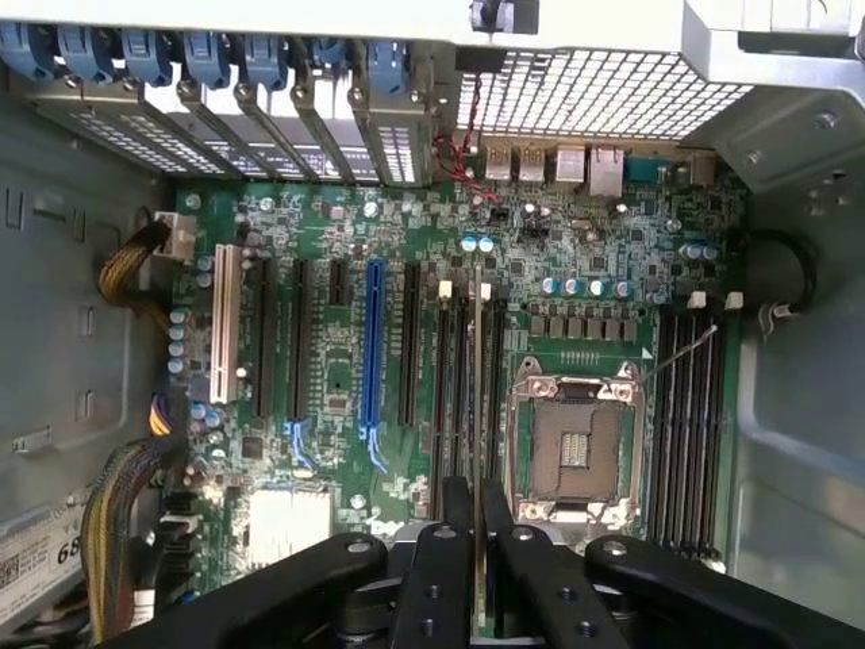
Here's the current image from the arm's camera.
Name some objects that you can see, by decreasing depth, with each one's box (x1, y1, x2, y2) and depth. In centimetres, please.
1. blue plastic clip: [368, 427, 388, 475], 30.0 cm
2. green motherboard: [172, 176, 745, 592], 29.2 cm
3. red wire: [434, 74, 500, 201], 28.7 cm
4. blue plastic clip: [284, 422, 314, 469], 28.6 cm
5. bundled power cable: [737, 229, 818, 341], 27.9 cm
6. bundled power cable: [149, 393, 173, 437], 26.4 cm
7. bundled power cable: [99, 220, 170, 331], 23.1 cm
8. bundled power cable: [81, 434, 187, 644], 22.1 cm
9. blue plastic clip: [312, 38, 347, 68], 17.7 cm
10. blue plastic clip: [368, 41, 410, 95], 17.6 cm
11. blue plastic clip: [243, 35, 288, 91], 17.5 cm
12. blue plastic clip: [58, 26, 116, 84], 17.4 cm
13. blue plastic clip: [122, 28, 173, 87], 17.3 cm
14. blue plastic clip: [184, 31, 230, 89], 17.2 cm

